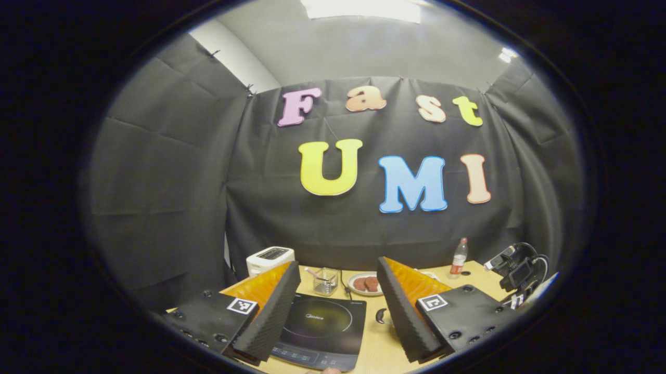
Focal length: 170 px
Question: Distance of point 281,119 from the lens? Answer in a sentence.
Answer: The camera sees point 281,119 at a depth of 101.6 cm.

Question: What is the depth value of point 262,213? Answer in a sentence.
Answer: The estimated depth of point 262,213 from the camera is 90.4 cm.

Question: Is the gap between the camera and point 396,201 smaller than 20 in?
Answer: no

